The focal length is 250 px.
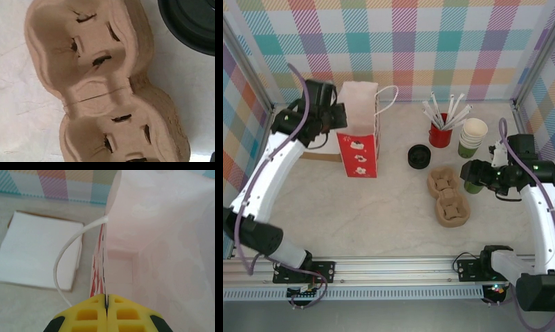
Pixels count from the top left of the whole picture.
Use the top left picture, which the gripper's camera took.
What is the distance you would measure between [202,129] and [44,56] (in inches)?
7.33

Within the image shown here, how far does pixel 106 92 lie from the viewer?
21.1 centimetres

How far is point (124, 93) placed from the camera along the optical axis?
8.16 inches

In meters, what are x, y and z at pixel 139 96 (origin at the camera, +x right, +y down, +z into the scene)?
(0.026, 0.012, 0.205)

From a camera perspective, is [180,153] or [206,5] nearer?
[206,5]

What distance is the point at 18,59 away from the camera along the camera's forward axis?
375 mm

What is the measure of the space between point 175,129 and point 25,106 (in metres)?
0.248

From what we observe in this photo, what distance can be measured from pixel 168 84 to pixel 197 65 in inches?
1.47

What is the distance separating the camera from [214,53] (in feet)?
0.531

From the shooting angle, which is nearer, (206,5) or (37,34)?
(206,5)

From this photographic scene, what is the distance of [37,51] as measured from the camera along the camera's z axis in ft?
0.773

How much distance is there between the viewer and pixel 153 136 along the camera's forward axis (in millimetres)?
204

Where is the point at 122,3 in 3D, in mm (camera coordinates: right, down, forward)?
(12, -62, 197)

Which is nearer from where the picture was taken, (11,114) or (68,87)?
(68,87)

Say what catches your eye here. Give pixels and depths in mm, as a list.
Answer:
- pulp cup carrier (104, 91): 212 mm

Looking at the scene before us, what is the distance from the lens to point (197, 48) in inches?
6.48

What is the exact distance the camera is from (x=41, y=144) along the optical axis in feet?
1.231

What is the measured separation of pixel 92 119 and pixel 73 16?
10.7cm
